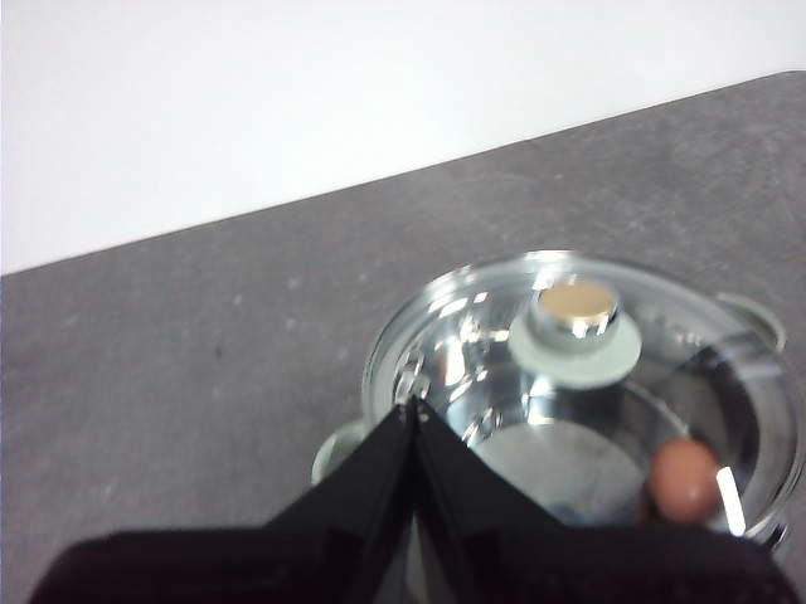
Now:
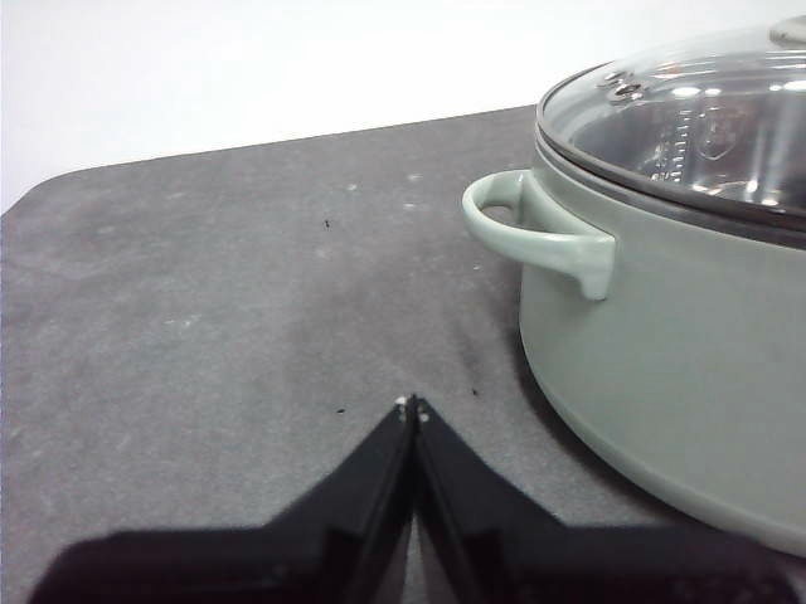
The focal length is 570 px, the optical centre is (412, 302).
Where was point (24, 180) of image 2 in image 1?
out of view
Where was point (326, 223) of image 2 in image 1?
[217, 351]
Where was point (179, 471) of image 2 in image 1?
out of view
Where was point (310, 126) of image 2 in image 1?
[190, 216]
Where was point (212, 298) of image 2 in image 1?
[125, 459]
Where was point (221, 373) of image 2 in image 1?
hidden
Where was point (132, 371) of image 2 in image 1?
hidden
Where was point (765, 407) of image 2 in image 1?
out of view
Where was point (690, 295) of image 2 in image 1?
hidden
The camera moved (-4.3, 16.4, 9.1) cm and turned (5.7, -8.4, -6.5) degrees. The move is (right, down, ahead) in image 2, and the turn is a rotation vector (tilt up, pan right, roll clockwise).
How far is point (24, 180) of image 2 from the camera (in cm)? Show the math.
Same point in image 1: out of view, so can't triangulate
Estimated depth ≈ 72.0 cm
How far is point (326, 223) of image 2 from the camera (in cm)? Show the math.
Same point in image 1: (217, 351)
Lens distortion: small
With the camera's turn undone = (217, 351) rotated by (-5.7, 8.4, 6.5) degrees = (297, 388)
Disparity in y = 388 − 223 = 165 px
Pixels from centre = 388 − 302 = 86 px
Depth = (focal length × move down − pixels from centre × move ahead) ÷ disparity = (570 × 16.4 − 86 × 9.1) ÷ 165 = (9348 − 782.6) ÷ 165 = 8565.4 ÷ 165 = 51.9 cm
